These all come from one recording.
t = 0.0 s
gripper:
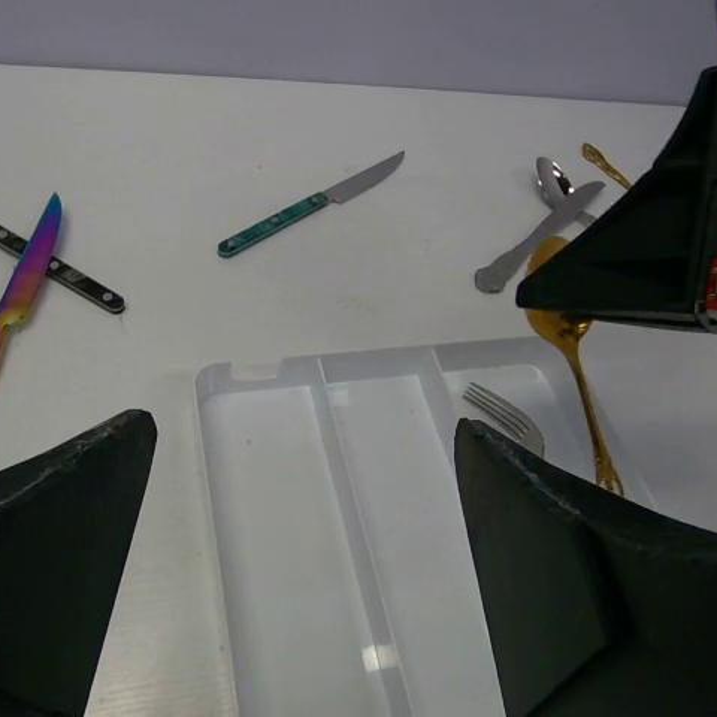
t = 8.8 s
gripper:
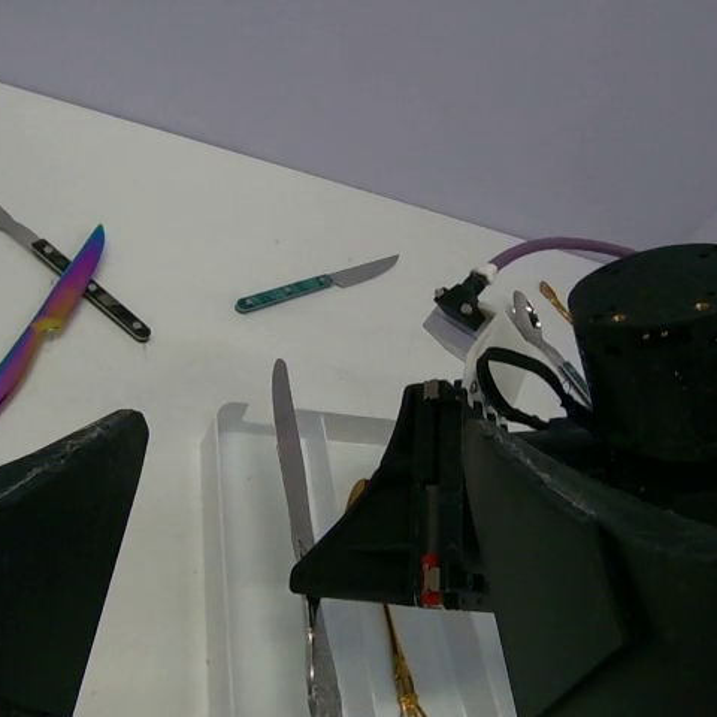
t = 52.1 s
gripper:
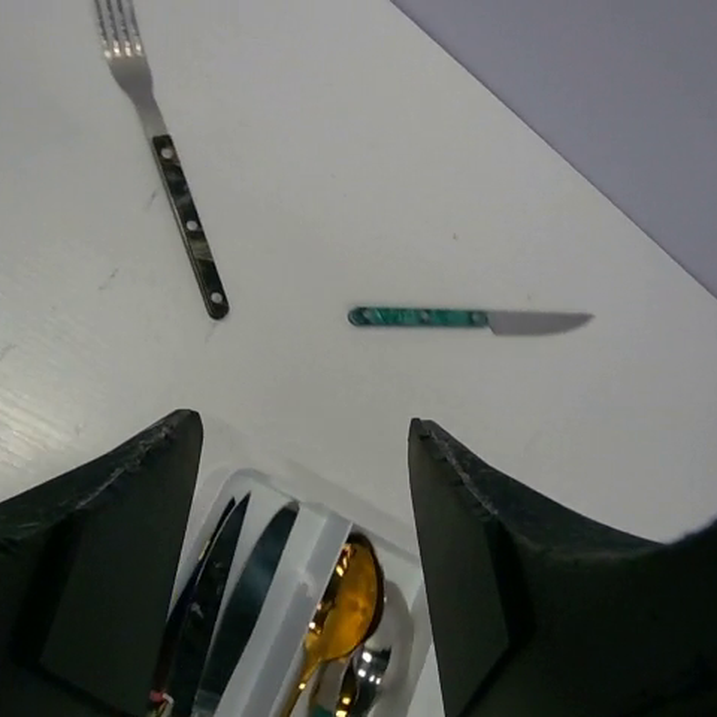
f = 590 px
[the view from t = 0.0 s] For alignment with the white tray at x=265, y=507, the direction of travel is left.
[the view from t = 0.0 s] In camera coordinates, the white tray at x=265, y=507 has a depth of 0.342 m.
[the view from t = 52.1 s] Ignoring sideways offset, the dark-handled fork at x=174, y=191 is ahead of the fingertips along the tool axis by 0.220 m.
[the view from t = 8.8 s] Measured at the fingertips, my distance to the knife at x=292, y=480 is 0.252 m.
